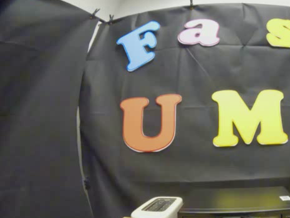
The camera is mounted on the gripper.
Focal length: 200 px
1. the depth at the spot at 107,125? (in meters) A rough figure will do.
1.09 m
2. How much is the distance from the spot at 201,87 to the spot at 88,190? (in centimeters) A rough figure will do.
87 cm
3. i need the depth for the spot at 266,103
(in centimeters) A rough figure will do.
84 cm
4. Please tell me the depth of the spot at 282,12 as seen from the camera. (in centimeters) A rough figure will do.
98 cm
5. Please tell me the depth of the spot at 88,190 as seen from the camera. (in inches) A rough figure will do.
42 in
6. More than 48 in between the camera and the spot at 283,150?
no
